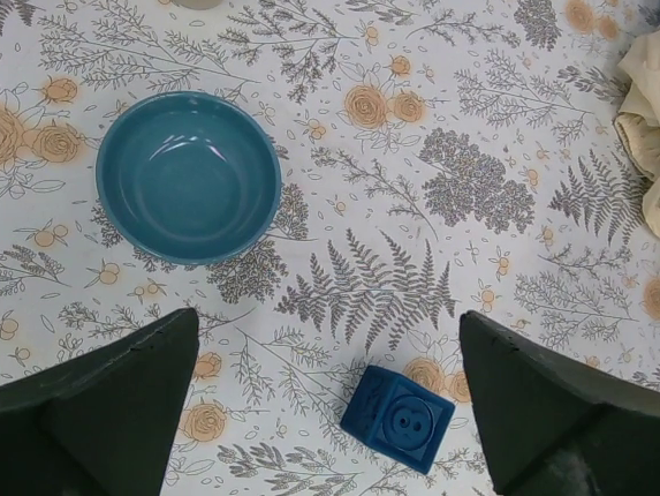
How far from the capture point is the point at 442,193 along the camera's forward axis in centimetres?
40.0

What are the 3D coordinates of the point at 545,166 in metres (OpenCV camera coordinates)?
(0.212, -0.080, 0.441)

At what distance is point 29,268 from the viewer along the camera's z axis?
0.296 meters

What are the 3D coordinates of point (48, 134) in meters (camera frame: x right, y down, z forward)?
(-0.195, -0.079, 0.312)

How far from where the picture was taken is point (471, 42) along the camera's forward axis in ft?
1.431

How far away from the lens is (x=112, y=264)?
31.1 cm

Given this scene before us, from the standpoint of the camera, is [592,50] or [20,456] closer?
[20,456]

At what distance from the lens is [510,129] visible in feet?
1.426

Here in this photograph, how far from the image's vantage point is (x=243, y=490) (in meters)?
0.314

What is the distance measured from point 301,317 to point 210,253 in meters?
0.086

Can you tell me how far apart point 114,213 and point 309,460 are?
0.222 meters

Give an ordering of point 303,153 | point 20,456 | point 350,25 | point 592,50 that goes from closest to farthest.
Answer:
point 20,456 < point 303,153 < point 350,25 < point 592,50

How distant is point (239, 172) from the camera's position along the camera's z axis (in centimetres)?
33.6

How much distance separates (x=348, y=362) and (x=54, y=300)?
213 millimetres

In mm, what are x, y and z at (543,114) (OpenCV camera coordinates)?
(214, -133, 450)

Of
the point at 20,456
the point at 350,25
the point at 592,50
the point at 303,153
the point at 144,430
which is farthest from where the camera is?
the point at 592,50

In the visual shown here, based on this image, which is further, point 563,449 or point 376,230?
point 376,230

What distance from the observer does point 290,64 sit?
14.74 inches

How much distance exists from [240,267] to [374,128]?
0.166 m

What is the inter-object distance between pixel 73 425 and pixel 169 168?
26.9 cm

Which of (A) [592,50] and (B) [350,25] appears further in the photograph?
(A) [592,50]

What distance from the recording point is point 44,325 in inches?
11.55

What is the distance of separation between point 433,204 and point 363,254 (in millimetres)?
82
